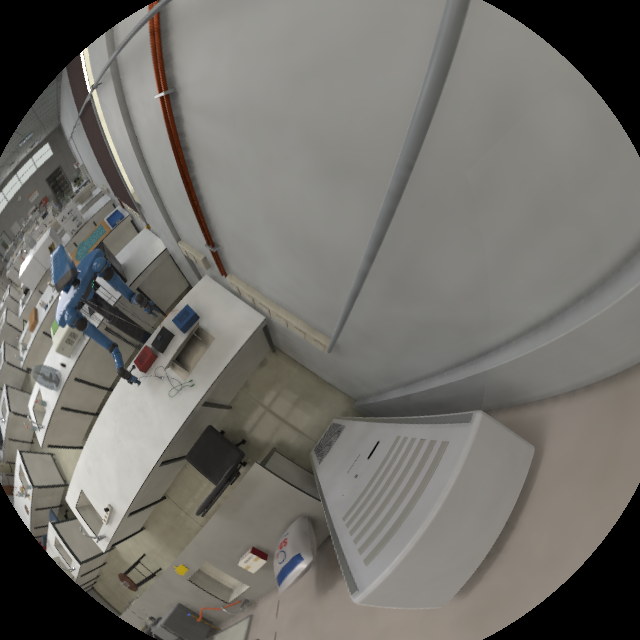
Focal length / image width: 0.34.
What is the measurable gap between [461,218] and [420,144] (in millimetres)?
207

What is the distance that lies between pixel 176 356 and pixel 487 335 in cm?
184.8

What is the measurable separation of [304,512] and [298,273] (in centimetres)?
151.2

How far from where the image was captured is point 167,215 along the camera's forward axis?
1248 mm

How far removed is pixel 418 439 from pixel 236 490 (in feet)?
4.31

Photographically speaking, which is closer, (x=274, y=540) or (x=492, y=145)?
(x=492, y=145)

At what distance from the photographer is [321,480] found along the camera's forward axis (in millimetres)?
1005

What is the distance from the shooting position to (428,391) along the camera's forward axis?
0.88 m

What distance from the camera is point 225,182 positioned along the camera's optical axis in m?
0.66

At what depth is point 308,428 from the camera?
2.12 m

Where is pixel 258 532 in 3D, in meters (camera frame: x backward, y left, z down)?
(-0.944, 0.429, 1.483)

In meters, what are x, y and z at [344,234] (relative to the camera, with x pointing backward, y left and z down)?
(-0.586, -0.070, -0.245)

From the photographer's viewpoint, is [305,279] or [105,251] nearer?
[305,279]

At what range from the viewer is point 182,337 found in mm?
1500

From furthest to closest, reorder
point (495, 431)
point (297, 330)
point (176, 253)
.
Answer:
point (176, 253) → point (297, 330) → point (495, 431)

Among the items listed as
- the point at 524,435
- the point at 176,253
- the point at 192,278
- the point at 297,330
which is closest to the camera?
the point at 524,435

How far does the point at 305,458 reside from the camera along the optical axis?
6.470ft

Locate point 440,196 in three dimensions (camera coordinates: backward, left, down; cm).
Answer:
(-33.9, -24.3, -24.9)

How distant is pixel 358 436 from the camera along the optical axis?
1027 mm

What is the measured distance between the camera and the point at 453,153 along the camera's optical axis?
0.830 ft

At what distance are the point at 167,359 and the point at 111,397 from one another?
29.63 inches

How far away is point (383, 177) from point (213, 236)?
41.78 inches
